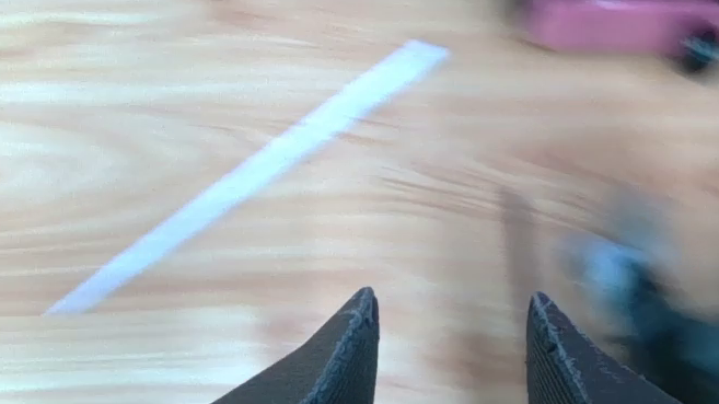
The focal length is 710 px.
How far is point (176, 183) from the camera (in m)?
0.368
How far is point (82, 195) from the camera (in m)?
0.363
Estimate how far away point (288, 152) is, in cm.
37.5
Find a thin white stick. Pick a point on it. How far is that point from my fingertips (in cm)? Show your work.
Where the fingertips would meet: at (451, 310), depth ≈ 14.9 cm
Thin white stick: at (414, 60), depth ≈ 39.2 cm
Forward = object depth - fingertip depth = 39.2 - 14.9 = 24.3 cm
Right of the fingertips ≈ -2.2 cm
Down from the fingertips ≈ -10.6 cm
Total distance = √(forward² + right² + down²) = √(24.3² + (-2.2)² + (-10.6)²) = 26.6 cm
